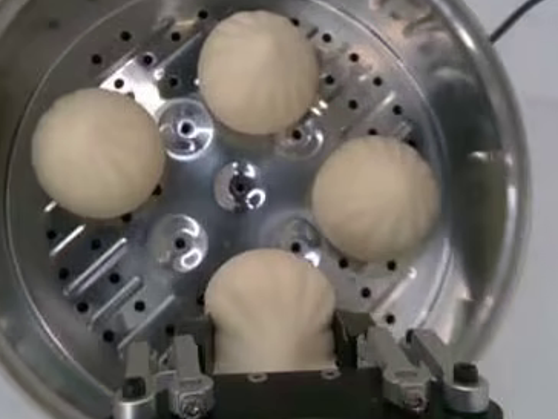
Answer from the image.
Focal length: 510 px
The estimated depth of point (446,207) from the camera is 0.328 m.
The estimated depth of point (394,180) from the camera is 0.284 m.
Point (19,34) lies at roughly 0.265 m from the camera.
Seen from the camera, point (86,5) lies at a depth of 0.302 m.
